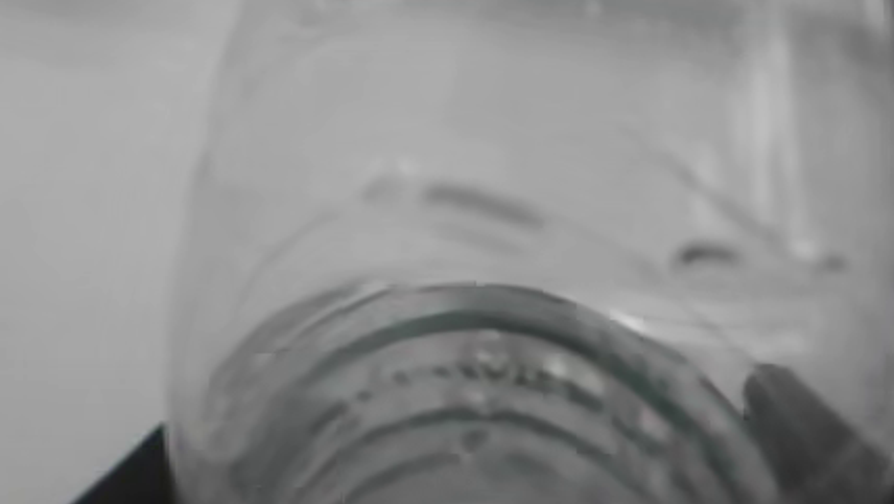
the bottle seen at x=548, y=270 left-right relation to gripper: Right.
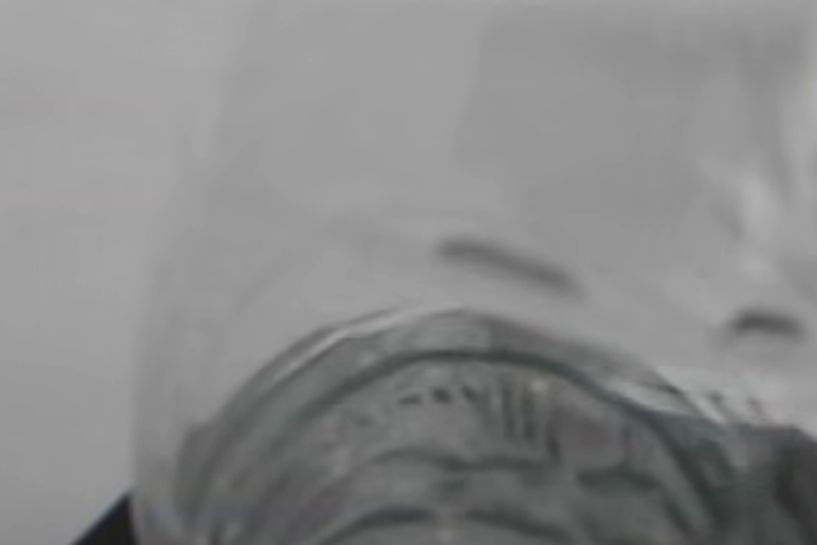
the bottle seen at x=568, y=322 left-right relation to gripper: Right.
